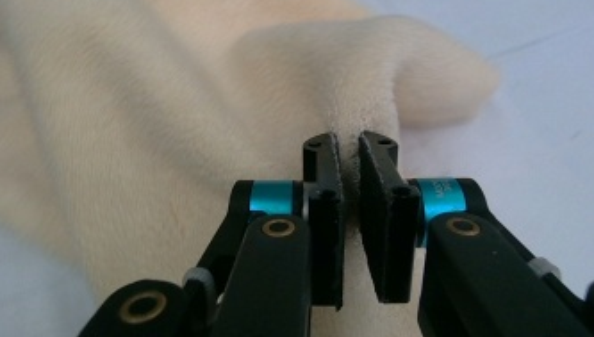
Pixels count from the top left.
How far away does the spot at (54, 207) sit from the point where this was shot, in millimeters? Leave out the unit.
180
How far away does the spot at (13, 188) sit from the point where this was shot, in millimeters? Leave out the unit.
186
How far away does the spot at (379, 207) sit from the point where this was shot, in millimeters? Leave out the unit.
85
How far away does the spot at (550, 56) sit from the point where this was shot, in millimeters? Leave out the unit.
209
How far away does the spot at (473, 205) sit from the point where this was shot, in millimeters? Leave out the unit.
79
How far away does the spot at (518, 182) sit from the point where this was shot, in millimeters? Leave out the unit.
173
